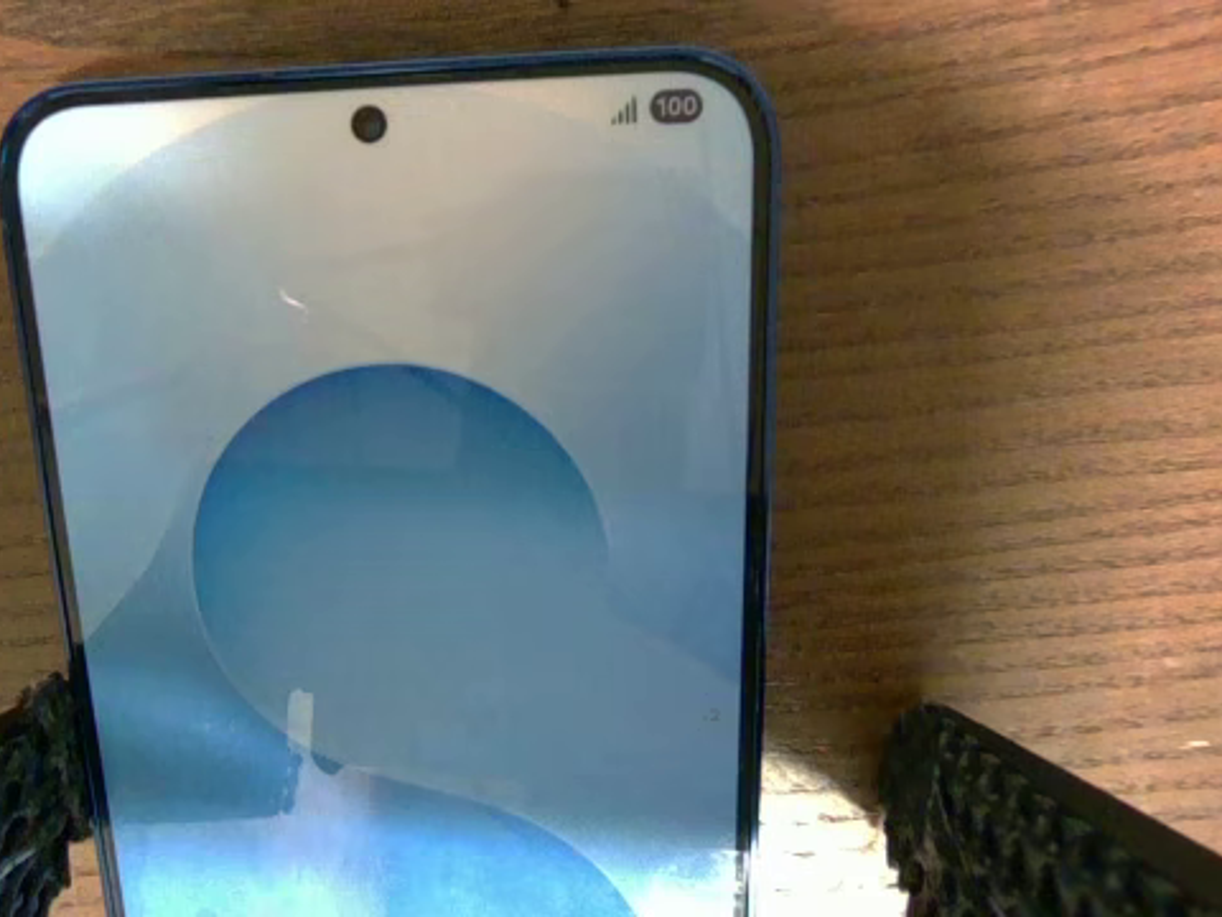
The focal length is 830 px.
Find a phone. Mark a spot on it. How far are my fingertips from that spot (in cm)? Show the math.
Where the fingertips would meet: pixel (489, 752), depth ≈ 9.5 cm
Phone: pixel (393, 278), depth ≈ 8.1 cm
Ahead = object depth − fingertip depth = 8.1 − 9.5 = -1.4 cm
Right of the fingertips ≈ -0.9 cm
Down from the fingertips ≈ -5.1 cm
Distance = √(ahead² + right² + down²) = √((-1.4)² + (-0.9)² + (-5.1)²) = 5.4 cm
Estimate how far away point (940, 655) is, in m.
0.094
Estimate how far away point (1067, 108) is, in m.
0.082
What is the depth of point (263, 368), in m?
0.083
